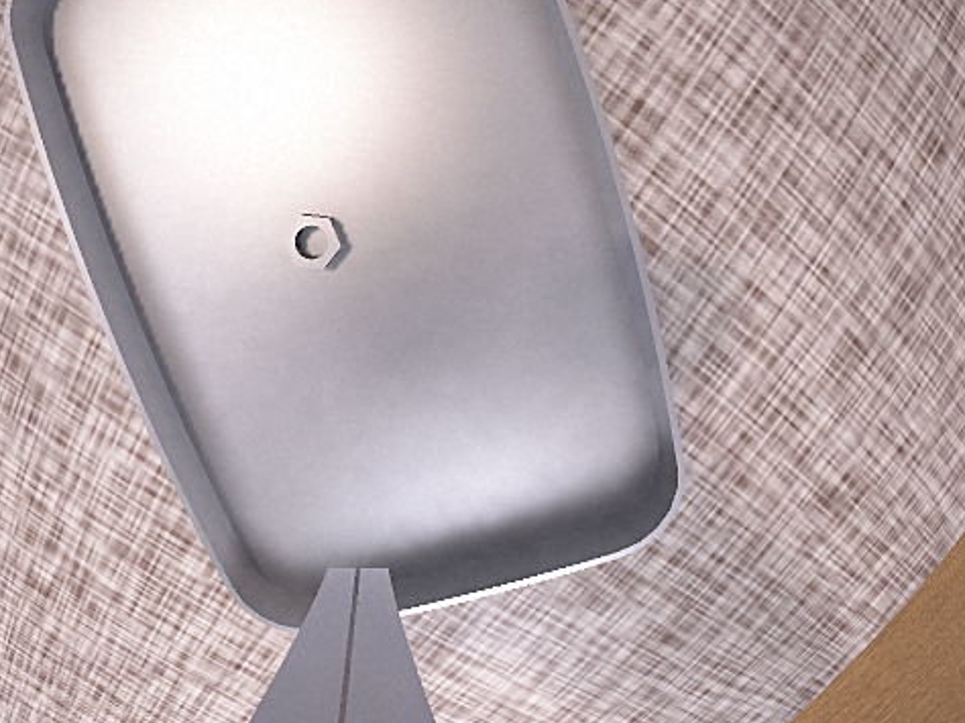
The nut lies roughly 8.2 cm from the fingertips.
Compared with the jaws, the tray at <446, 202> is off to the right.
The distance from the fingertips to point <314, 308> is 7.3 cm.
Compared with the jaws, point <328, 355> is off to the left.
